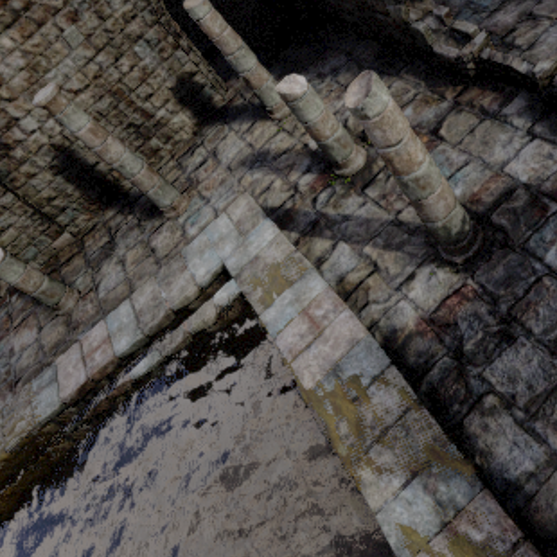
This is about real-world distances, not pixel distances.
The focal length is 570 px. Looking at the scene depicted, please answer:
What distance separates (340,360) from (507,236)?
3.04 metres

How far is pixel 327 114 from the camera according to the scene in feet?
33.3

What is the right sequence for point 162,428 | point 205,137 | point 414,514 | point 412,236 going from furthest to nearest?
point 205,137, point 162,428, point 412,236, point 414,514

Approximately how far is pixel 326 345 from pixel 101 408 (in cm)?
555

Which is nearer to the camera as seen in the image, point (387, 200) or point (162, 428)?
point (387, 200)

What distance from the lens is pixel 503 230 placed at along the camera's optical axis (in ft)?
26.9

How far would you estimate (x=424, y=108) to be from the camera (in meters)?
10.8

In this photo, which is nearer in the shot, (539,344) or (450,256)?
(539,344)

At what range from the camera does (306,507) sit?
832 centimetres

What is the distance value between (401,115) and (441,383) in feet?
11.7

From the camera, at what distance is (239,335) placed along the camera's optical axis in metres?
10.9

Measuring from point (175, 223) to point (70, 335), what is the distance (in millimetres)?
3342

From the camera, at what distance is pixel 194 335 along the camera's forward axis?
1169cm

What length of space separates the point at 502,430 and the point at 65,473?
8.31 metres

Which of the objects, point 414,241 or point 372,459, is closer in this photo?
point 372,459

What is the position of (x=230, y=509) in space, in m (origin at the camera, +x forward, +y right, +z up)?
(9.07, -0.63, -3.30)

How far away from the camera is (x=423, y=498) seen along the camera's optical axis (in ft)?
22.4

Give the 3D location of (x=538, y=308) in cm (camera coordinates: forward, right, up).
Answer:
(733, 342, -37)

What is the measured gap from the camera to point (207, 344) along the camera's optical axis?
447 inches

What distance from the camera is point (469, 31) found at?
988 cm

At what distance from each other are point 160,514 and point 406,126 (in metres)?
7.15

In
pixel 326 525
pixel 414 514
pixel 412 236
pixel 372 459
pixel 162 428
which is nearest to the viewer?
pixel 414 514

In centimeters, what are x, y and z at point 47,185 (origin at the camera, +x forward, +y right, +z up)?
(1557, -595, 252)
